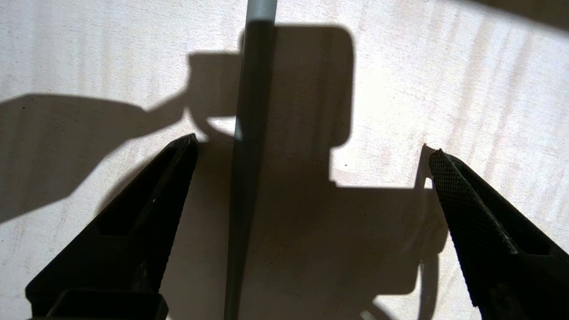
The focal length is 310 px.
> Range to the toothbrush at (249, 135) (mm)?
118 millimeters.
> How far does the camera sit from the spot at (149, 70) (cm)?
The spot at (149, 70) sits about 11.1 centimeters away.
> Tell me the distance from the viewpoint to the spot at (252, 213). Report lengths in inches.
4.9 inches or so.
